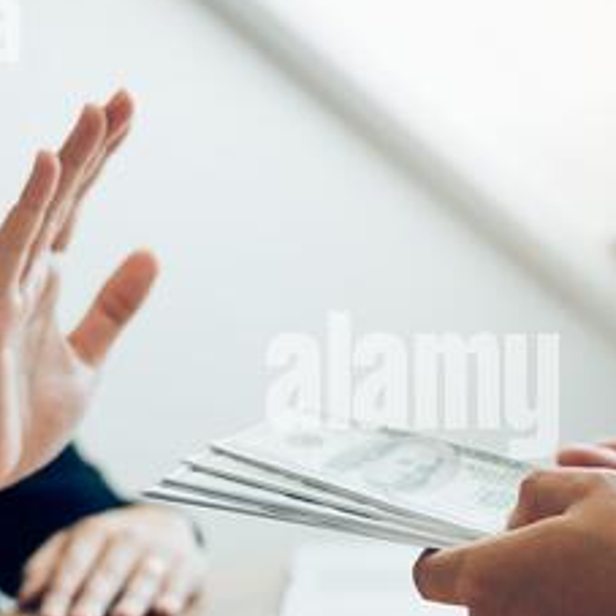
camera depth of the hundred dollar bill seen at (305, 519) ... 0.77 m
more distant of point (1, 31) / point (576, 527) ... Point (1, 31)
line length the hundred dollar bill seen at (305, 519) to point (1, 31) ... 0.75 m
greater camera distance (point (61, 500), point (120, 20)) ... Point (120, 20)
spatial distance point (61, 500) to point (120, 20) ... 0.44 m
